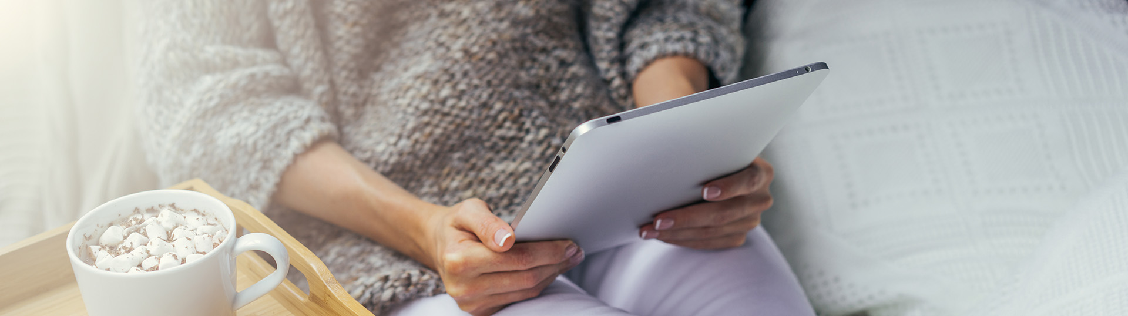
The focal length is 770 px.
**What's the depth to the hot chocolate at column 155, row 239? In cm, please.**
Roughly 44.7 cm.

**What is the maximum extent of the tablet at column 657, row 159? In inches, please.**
Roughly 10.0 in.

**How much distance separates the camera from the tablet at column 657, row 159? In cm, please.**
Roughly 54.2 cm.

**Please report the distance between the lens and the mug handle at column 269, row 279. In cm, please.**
Roughly 48.9 cm.

